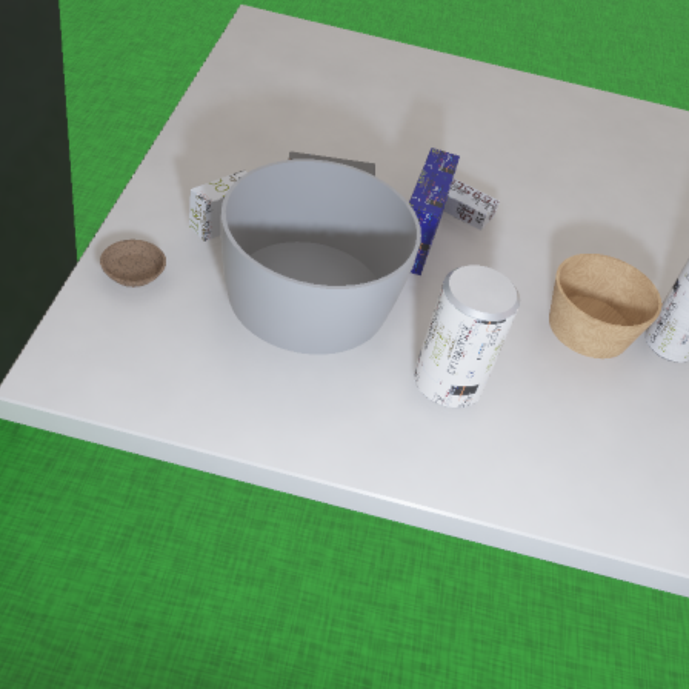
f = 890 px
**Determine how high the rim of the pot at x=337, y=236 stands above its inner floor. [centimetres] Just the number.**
9

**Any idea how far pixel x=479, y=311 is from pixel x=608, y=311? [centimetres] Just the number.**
26

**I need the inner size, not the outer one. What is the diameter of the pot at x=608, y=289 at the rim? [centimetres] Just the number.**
10

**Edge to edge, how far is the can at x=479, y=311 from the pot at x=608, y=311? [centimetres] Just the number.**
10

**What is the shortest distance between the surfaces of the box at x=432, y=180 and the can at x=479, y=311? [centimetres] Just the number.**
11

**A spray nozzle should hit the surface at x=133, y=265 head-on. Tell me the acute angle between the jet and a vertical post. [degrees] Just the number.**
0

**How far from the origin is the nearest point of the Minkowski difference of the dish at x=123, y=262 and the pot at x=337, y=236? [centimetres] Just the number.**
6

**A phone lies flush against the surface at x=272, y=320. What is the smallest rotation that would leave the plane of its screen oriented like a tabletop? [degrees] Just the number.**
81

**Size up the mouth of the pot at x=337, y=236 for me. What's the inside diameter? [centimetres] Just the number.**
18

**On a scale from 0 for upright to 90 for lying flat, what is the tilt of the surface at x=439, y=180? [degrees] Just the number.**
89

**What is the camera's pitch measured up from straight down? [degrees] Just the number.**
44

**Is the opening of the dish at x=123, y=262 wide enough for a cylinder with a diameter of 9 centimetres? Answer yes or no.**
No.

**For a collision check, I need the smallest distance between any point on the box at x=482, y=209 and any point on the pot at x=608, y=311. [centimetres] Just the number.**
12

